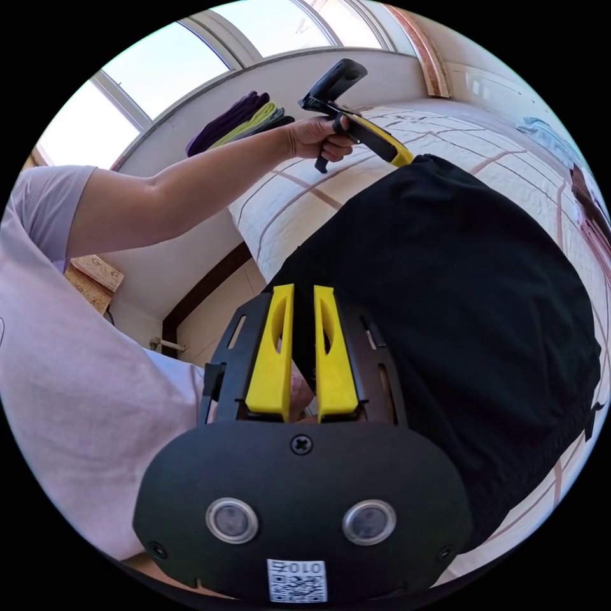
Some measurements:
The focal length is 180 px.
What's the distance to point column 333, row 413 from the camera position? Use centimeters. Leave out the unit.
6
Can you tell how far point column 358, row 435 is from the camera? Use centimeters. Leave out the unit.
5
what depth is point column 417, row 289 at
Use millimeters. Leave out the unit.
132
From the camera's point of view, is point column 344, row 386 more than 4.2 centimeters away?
yes
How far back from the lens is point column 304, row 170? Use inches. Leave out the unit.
13
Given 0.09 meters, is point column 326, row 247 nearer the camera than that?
no
